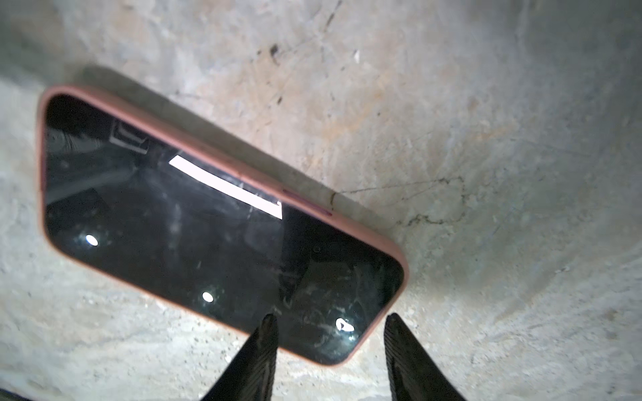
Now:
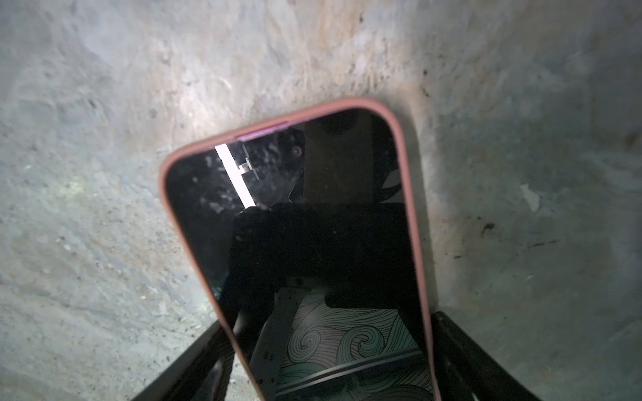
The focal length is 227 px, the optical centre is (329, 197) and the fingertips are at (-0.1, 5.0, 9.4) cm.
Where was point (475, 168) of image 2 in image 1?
[214, 18]
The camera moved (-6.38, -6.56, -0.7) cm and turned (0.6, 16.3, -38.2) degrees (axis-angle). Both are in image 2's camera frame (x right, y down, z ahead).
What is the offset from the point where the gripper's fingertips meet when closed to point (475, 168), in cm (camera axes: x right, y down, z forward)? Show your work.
Same point in image 1: (214, 18)
Lens distortion: small
With the camera's turn undone = (214, 18) rotated by (-0.6, -16.3, 38.2) degrees = (288, -55)
Parallax in y = -55 − 168 = -223 px
Pixels from centre = -55 − 197 = -252 px
Depth = (focal length × move down − pixels from centre × move ahead) ÷ parallax = (227 × (-6.56) − (-252) × (-0.7)) ÷ (-223) = (-1489.12 − 176.4) ÷ (-223) = -1665.52 ÷ (-223) = 7.5 cm
Right of the camera = (x − centre x) × depth ÷ focal length = (475 − 329) × 7.5 ÷ 227 = 4.8 cm
Down from the camera = (y − centre y) × depth ÷ focal length = (168 − 197) × 7.5 ÷ 227 = -1.0 cm
Offset = (right, down, depth) − fingertips = (4.8, -1.0, 7.5) − (-0.1, 5.0, 9.4) = (4.9, -6.0, -1.9) cm
Between the fingers? no
